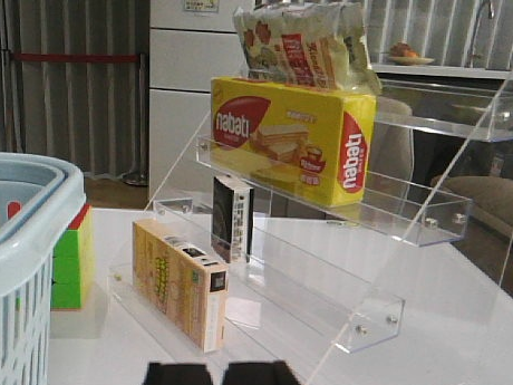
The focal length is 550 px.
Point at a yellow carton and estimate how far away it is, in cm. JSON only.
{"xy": [296, 138], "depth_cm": 48.1}
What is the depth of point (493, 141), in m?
0.388
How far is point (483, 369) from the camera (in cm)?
51.3
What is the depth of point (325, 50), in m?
0.484
